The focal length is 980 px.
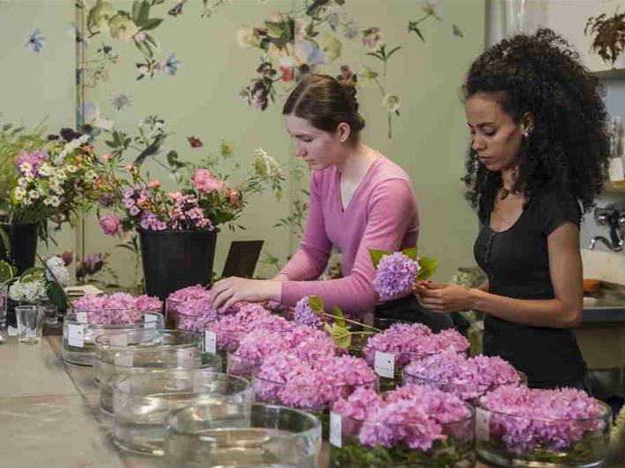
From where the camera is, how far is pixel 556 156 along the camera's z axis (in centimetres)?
234

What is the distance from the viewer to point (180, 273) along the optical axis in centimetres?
259

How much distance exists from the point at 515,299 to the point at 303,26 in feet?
7.25

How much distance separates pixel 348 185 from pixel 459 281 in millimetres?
1532

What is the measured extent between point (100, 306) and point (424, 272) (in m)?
0.74

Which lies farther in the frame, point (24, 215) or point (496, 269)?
point (24, 215)

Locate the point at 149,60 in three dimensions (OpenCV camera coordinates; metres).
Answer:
(-0.67, -0.72, 4.03)

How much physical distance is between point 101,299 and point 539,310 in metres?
1.00

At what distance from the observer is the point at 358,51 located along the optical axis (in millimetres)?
4300

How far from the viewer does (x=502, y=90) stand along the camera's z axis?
2.40 metres

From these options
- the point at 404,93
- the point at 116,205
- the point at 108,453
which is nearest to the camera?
the point at 108,453

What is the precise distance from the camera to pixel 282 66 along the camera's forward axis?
4.19m

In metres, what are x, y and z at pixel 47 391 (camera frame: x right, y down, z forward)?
(-0.49, 0.29, 1.83)

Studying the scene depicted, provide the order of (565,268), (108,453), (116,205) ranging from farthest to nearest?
(116,205)
(565,268)
(108,453)

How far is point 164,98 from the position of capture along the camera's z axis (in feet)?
13.4

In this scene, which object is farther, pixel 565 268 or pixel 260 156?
pixel 260 156

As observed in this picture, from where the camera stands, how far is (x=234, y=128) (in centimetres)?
417

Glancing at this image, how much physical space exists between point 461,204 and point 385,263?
8.94ft

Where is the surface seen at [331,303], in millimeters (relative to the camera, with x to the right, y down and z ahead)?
(48, 173, 2447)

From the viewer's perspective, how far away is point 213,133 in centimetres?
415

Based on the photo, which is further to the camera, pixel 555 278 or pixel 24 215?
pixel 24 215

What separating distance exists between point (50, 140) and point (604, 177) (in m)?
1.56

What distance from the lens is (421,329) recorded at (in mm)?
1740
